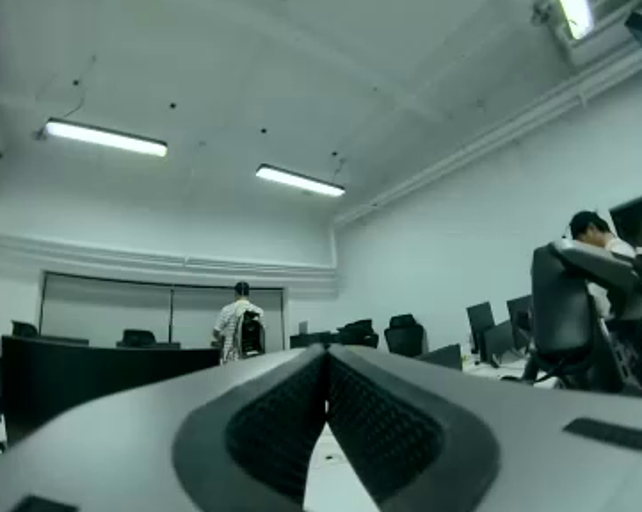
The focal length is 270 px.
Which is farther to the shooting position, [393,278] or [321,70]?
[393,278]

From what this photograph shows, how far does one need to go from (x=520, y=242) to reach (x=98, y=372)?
3.413 metres

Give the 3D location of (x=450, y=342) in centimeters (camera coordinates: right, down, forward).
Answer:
(161.3, 111.8, 318.0)

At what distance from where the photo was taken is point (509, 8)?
1.435 meters

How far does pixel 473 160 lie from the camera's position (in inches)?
116.44

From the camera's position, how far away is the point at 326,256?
15.938 ft

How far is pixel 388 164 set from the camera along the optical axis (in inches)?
154.15

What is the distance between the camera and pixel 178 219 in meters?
3.640

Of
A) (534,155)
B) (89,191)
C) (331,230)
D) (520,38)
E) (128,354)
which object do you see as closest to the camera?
(128,354)

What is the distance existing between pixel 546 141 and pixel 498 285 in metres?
1.704

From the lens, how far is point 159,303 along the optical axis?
348.8 cm

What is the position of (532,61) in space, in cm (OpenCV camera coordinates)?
(233.3, -201.1, 197.1)

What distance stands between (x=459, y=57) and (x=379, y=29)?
736 millimetres

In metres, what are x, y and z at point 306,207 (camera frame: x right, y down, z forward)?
(-0.263, -0.896, 4.854)

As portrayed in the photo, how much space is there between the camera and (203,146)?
302.9cm

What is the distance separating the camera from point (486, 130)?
2472 mm

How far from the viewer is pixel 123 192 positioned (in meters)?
3.230

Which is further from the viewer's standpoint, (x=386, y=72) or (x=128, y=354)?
(x=386, y=72)

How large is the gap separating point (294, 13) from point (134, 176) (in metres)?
3.181

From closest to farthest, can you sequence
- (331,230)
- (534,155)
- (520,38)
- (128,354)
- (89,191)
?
(128,354), (520,38), (534,155), (89,191), (331,230)

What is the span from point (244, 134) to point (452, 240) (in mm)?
2949

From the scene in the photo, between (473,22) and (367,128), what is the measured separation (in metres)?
1.683

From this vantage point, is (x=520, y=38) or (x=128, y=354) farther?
(x=520, y=38)
